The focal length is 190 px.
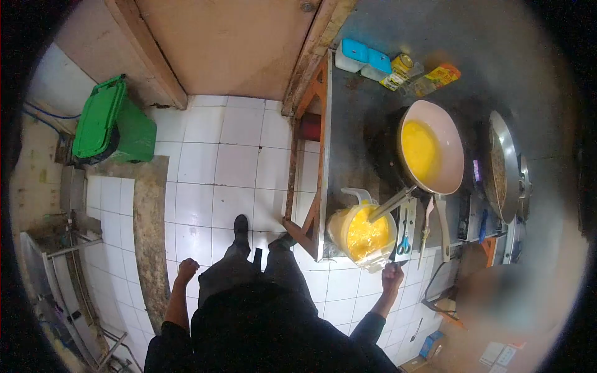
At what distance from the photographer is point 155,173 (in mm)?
1149

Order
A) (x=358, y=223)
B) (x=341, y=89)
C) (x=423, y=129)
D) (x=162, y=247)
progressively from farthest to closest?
(x=162, y=247) > (x=341, y=89) > (x=423, y=129) > (x=358, y=223)

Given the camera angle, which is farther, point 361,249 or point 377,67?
point 377,67

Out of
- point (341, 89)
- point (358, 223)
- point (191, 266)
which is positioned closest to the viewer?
point (358, 223)

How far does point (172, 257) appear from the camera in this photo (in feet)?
3.748

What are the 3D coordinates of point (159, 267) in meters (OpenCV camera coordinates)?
(-1.118, 0.584, 1.101)

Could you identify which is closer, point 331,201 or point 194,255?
point 331,201

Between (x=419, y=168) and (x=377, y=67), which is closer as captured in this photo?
(x=419, y=168)

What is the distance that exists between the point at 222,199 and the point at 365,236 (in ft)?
3.630

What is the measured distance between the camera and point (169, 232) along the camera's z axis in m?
1.166

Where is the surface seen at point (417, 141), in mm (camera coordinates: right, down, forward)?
(369, -166, 517)

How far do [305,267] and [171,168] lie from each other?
4.149 feet

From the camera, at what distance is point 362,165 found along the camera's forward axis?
0.618m

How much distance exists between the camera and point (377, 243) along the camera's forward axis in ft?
1.477

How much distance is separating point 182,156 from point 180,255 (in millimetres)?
740

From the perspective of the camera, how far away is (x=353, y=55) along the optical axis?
0.554 meters

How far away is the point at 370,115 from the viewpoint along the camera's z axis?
2.081 feet

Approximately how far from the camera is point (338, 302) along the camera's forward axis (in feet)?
4.698

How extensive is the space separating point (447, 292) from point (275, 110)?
9.450 ft

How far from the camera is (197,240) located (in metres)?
1.209

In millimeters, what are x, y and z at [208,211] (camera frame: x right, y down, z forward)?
(-658, 127, 1236)

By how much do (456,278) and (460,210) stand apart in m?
1.963

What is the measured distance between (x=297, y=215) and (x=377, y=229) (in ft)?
3.115
